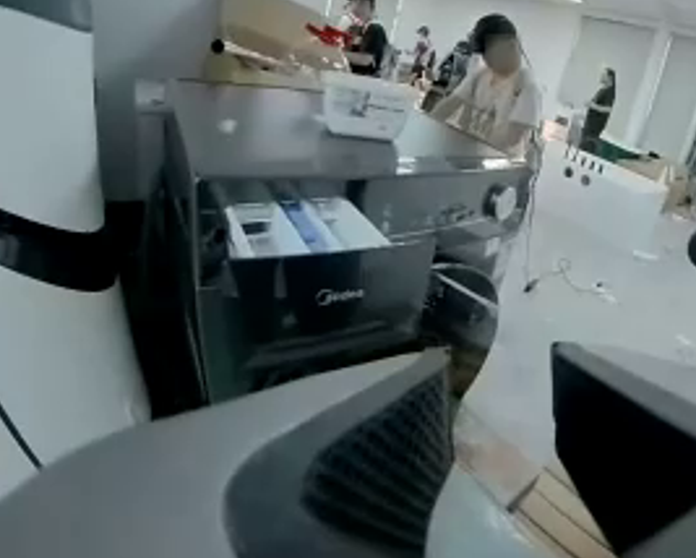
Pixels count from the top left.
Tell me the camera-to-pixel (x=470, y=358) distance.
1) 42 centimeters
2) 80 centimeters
2
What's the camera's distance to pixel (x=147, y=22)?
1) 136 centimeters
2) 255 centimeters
1
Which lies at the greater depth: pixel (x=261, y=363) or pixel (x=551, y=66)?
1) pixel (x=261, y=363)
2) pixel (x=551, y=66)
2
